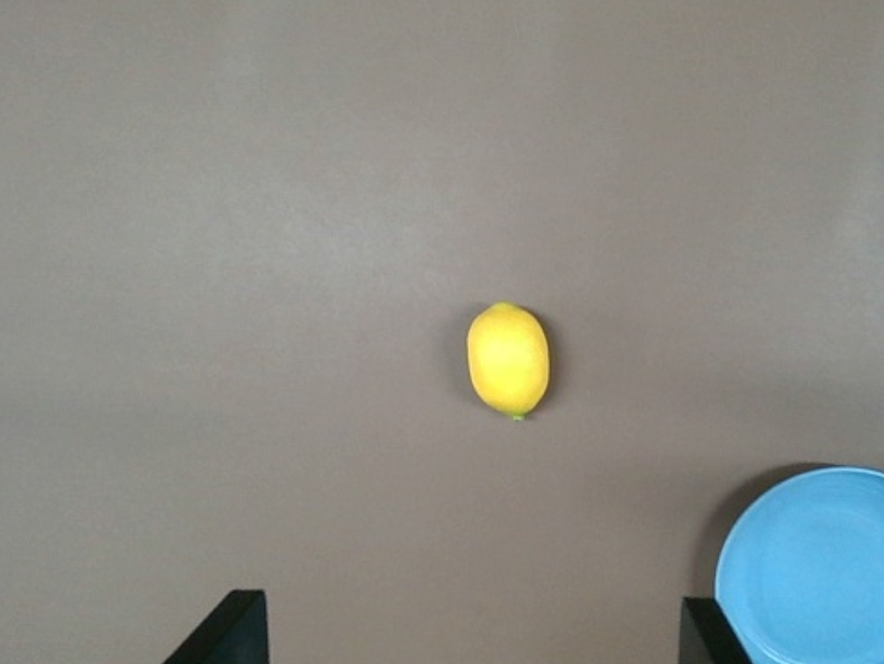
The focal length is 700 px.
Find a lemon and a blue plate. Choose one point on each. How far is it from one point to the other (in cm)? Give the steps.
Lemon: at (507, 344), depth ≈ 52.6 cm
Blue plate: at (841, 588), depth ≈ 55.8 cm
Difference in the image plane ≈ 33.1 cm
Depth difference = 55.8 − 52.6 = 3.2 cm
Total distance = √(difference in the image plane² + depth difference²) = √(33.1² + 3.2²) = 33.3 cm
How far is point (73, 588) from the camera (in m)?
0.615
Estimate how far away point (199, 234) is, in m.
0.585
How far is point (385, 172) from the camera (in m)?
0.572
